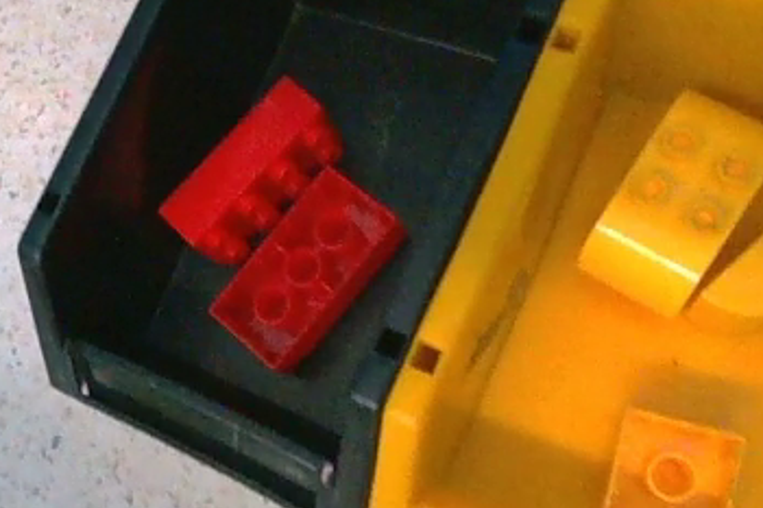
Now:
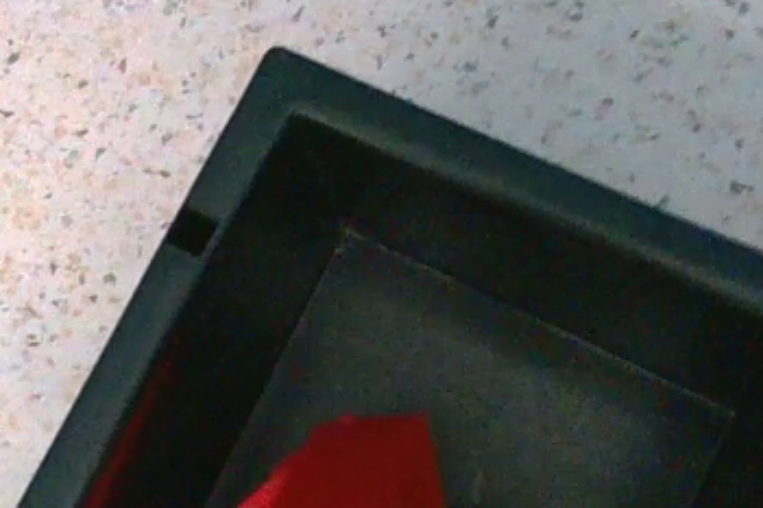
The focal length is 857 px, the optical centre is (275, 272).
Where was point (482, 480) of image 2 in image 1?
[388, 138]
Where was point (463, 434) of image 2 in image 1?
[375, 113]
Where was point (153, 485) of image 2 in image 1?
[173, 117]
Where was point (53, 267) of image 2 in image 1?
hidden
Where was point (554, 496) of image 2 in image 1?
[433, 139]
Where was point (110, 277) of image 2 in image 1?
hidden
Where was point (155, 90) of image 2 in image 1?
out of view
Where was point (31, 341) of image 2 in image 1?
hidden
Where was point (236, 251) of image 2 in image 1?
out of view
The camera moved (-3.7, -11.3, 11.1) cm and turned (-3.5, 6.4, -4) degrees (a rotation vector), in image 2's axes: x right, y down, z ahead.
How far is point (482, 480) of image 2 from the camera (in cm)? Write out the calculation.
Same point in image 1: (388, 138)
Lens distortion: small
Corrected for the turn = (388, 138) rotated by (3.5, -6.4, 4) degrees = (303, 90)
Parallax in y = 90 - 480 = -390 px
Pixels from centre = 90 - 272 = -182 px
Depth = (focal length · move down - pixels from centre · move ahead) / parallax = (857 · (-11.3) - (-182) · 11.1) / (-390) = (-9684.1 - (-2020.2)) / (-390) = -7663.9 / (-390) = 19.7 cm
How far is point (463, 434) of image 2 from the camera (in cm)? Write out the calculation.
Same point in image 1: (375, 113)
Lens distortion: small
Corrected for the turn = (375, 113) rotated by (3.5, -6.4, 4) degrees = (292, 64)
Parallax in y = 64 - 434 = -370 px
Pixels from centre = 64 - 272 = -208 px
Depth = (focal length · move down - pixels from centre · move ahead) / parallax = (857 · (-11.3) - (-208) · 11.1) / (-370) = (-9684.1 - (-2308.8)) / (-370) = -7375.3 / (-370) = 19.9 cm
